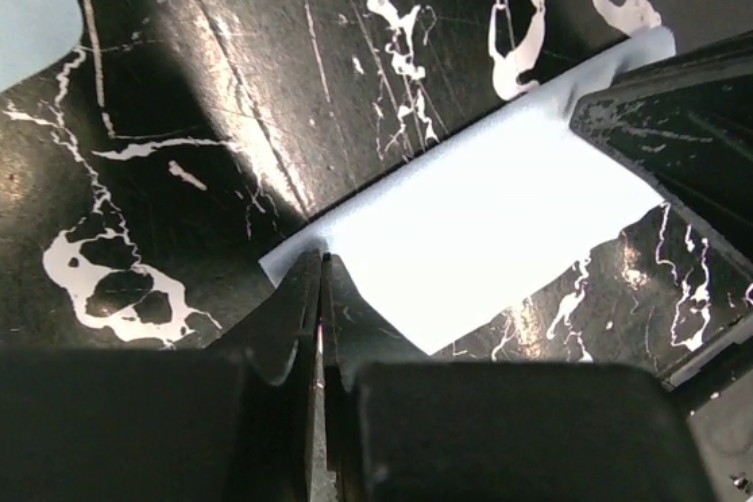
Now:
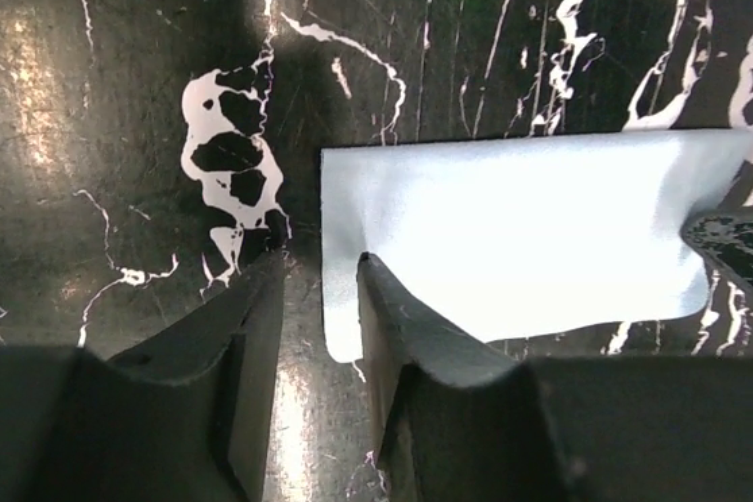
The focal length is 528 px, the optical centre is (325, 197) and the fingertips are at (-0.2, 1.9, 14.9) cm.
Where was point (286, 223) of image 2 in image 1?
[209, 318]
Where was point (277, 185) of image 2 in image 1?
[181, 293]
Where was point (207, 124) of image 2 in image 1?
[83, 279]
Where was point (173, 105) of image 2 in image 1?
[42, 278]
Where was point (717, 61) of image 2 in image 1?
out of view
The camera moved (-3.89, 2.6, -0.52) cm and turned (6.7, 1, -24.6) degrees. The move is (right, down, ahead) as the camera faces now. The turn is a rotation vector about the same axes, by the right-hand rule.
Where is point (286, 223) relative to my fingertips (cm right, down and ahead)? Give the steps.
Same point in image 1: (209, 318)
Lens distortion: small
With the camera's turn undone = (209, 318) rotated by (-6.7, -1, 24.6) degrees = (142, 320)
Shift in x = 142 − 286 = -144 px
Pixels from centre = 142 − 325 = -183 px
Depth = (focal length × move right − pixels from centre × move ahead) ÷ shift = (528 × (-3.89) − (-183) × (-0.52)) ÷ (-144) = (-2053.92 − 95.16) ÷ (-144) = -2149.08 ÷ (-144) = 14.9 cm
Right of the camera = (x − centre x) × depth ÷ focal length = (286 − 325) × 14.9 ÷ 528 = -1.1 cm
Down from the camera = (y − centre y) × depth ÷ focal length = (223 − 197) × 14.9 ÷ 528 = 0.7 cm
Offset = (right, down, depth) − fingertips = (-1.1, 0.7, 14.9) − (-0.2, 1.9, 14.9) = (-0.9, -1.2, 0.0) cm
Would closing now pinch that exact spot? maybe
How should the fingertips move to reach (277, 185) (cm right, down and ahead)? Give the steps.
Same point in image 1: (181, 293)
Lens distortion: small
With the camera's turn undone = (181, 293) rotated by (-6.7, -1, 24.6) degrees = (127, 284)
Shift in x = 127 − 277 = -150 px
Pixels from centre = 127 − 325 = -198 px
Depth = (focal length × move right − pixels from centre × move ahead) ÷ shift = (528 × (-3.89) − (-198) × (-0.52)) ÷ (-150) = (-2053.92 − 102.96) ÷ (-150) = -2156.88 ÷ (-150) = 14.4 cm
Right of the camera = (x − centre x) × depth ÷ focal length = (277 − 325) × 14.4 ÷ 528 = -1.3 cm
Down from the camera = (y − centre y) × depth ÷ focal length = (185 − 197) × 14.4 ÷ 528 = -0.3 cm
Offset = (right, down, depth) − fingertips = (-1.3, -0.3, 14.4) − (-0.2, 1.9, 14.9) = (-1.1, -2.2, -0.5) cm
Would closing now pinch that exact spot? no
